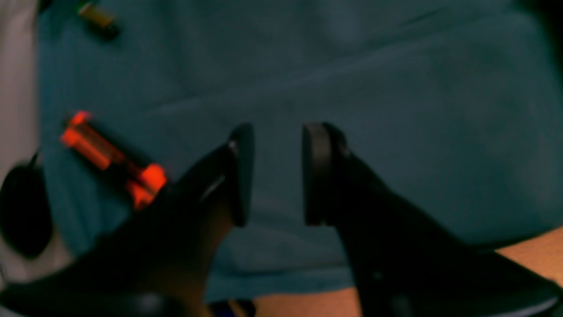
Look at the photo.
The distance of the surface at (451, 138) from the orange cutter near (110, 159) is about 300 mm.
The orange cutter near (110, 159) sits 227 mm from the camera.
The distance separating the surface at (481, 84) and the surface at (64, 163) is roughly 388 mm.
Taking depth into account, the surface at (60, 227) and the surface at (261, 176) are 213 mm apart.
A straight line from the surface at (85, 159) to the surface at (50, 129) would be 59 mm long.
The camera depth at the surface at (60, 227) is 236 mm.
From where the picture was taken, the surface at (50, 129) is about 249 mm away.
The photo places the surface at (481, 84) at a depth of 181 mm.
